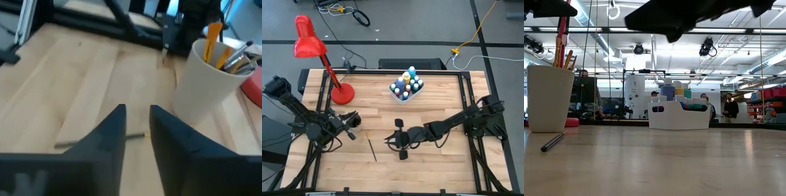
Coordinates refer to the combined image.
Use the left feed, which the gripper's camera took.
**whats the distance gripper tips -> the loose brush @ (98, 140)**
4.8 cm.

